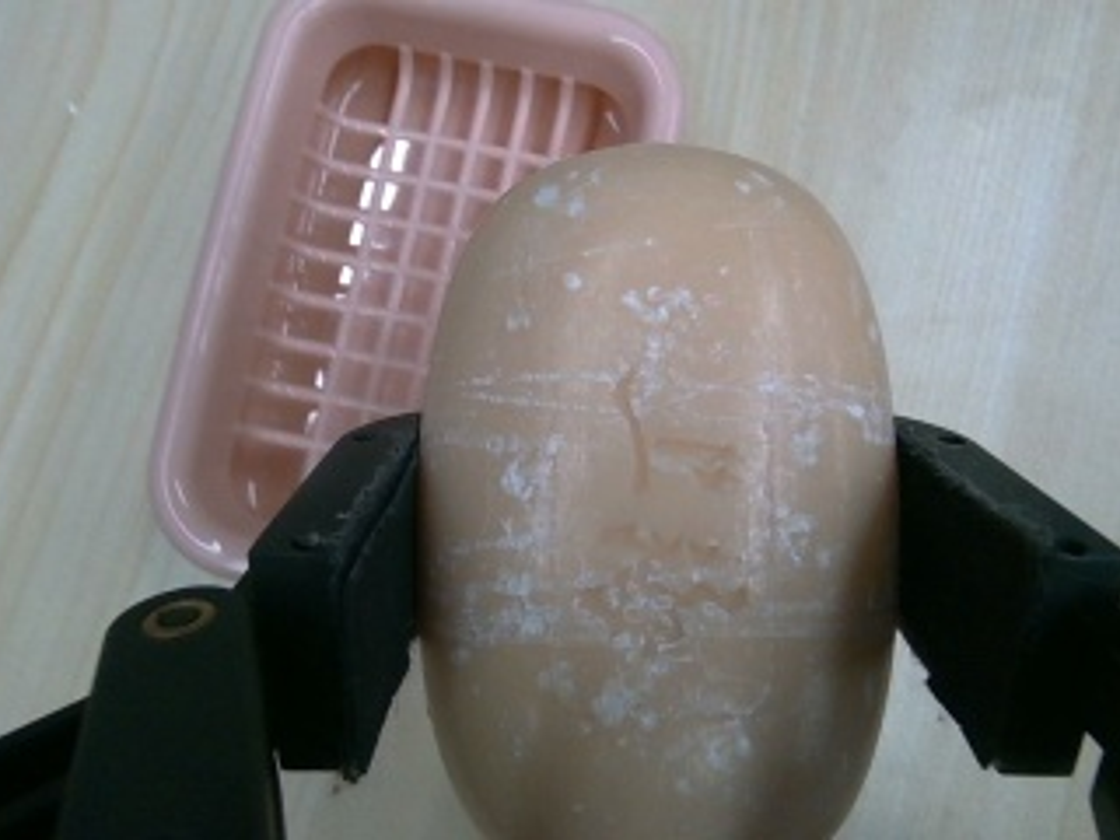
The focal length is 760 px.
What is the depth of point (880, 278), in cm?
17.7
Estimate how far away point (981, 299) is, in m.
0.177
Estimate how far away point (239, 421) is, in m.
0.152
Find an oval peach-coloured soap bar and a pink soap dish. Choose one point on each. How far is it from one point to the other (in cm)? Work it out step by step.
Oval peach-coloured soap bar: pixel (659, 442), depth ≈ 7.5 cm
Pink soap dish: pixel (418, 96), depth ≈ 16.4 cm
Offset across the image ≈ 8.4 cm
Depth offset = 16.4 − 7.5 = 8.9 cm
Distance = √(offset across the image² + depth offset²) = √(8.4² + 8.9²) = 12.2 cm
